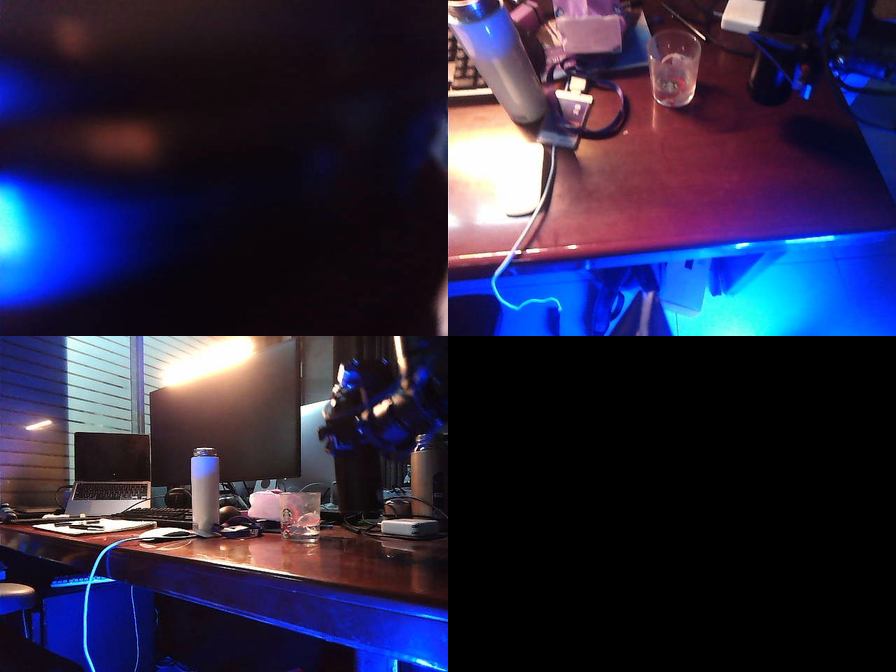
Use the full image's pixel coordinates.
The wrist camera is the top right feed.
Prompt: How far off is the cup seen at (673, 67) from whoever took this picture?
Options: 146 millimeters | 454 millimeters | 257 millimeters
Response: 454 millimeters

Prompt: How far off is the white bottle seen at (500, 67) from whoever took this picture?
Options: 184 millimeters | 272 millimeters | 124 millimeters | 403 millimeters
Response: 403 millimeters

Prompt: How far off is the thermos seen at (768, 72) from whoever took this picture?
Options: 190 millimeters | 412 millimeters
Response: 412 millimeters

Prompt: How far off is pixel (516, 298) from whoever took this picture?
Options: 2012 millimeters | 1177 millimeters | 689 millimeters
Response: 1177 millimeters

